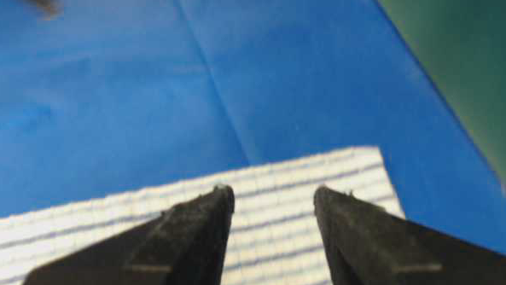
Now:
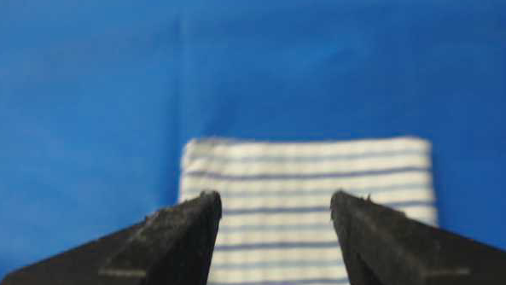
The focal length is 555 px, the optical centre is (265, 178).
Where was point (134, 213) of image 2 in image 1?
out of view
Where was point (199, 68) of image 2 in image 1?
out of view
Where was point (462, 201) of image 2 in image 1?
hidden
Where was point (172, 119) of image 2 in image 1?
out of view
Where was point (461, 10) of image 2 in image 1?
[165, 61]
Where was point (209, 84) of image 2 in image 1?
out of view
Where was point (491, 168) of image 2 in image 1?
hidden
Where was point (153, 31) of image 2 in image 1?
out of view
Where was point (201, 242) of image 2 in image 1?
on the gripper
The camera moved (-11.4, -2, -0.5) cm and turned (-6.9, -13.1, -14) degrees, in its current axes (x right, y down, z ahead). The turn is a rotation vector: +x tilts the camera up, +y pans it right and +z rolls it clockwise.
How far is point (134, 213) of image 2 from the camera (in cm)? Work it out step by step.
In image 1: out of view, so can't triangulate
Estimated depth ≈ 40.4 cm
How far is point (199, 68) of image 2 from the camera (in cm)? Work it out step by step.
In image 1: out of view, so can't triangulate
Estimated depth ≈ 46.5 cm
